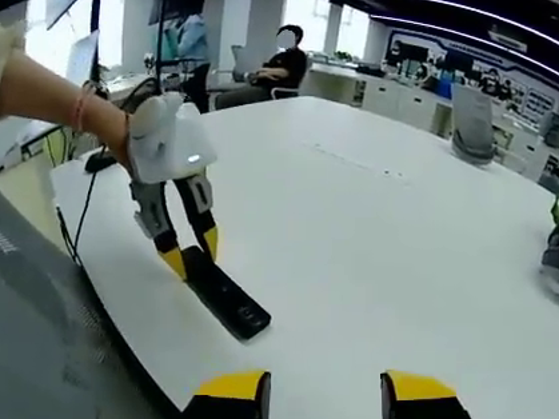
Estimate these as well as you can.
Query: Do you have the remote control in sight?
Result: yes
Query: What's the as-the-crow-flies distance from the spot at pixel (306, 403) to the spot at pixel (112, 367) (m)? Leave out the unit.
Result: 0.203
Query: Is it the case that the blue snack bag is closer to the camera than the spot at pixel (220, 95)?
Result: not in the image
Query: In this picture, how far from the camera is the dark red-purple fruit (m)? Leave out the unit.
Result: dark red-purple fruit not found
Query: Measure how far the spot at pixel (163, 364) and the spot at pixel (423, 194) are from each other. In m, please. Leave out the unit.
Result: 0.562
